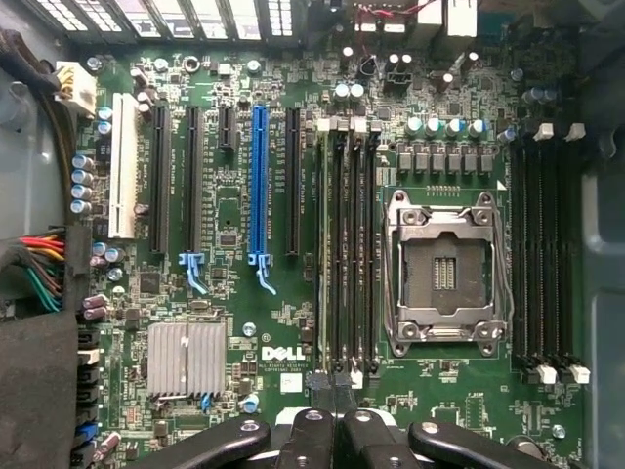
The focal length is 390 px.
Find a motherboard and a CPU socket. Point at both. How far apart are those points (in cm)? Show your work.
Motherboard: pixel (300, 215), depth ≈ 24.3 cm
CPU socket: pixel (441, 258), depth ≈ 24.4 cm
Difference in the image plane ≈ 9.4 cm
Depth difference = 24.4 - 24.3 = 0.1 cm
Total distance = √(difference in the image plane² + depth difference²) = √(9.4² + 0.1²) = 9.4 cm
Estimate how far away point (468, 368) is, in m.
0.243
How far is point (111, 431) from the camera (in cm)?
23.5
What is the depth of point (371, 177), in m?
0.245
